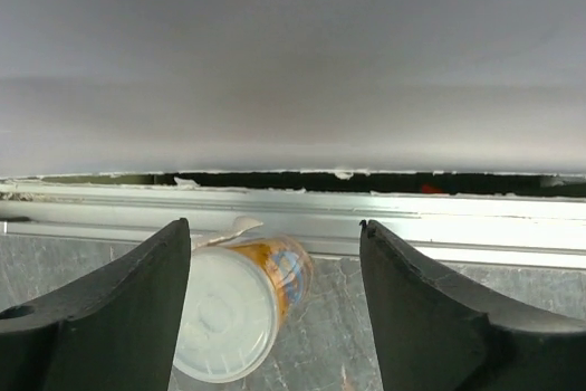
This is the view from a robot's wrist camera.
Prompt: Where's the translucent-lidded can @ (246, 285) relative to the claw, left or right?
Response: left

